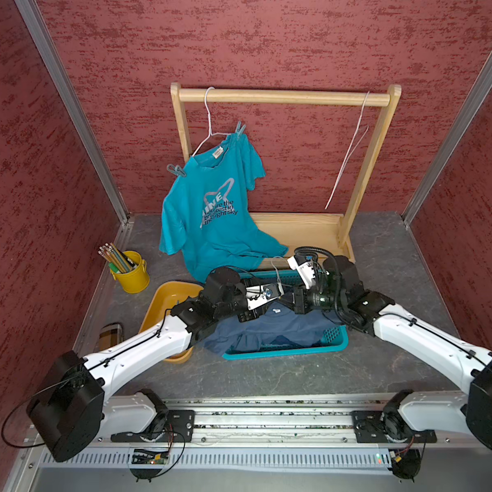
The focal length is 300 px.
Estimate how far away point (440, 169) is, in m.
1.055
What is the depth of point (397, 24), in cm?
74.3
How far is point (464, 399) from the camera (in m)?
0.511
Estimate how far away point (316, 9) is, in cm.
71.8
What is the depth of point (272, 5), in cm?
71.2
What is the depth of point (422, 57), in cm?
80.4
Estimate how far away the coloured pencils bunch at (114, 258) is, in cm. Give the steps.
Physical span ≈ 11.6 cm
Opposite edges: (100, 245), (128, 270)
Apparent span = √((128 − 100)² + (270 − 245)²) = 38 px
Distance from the camera = focal length × physical span / apparent span = 300 × 11.6 / 38 = 91.6 cm
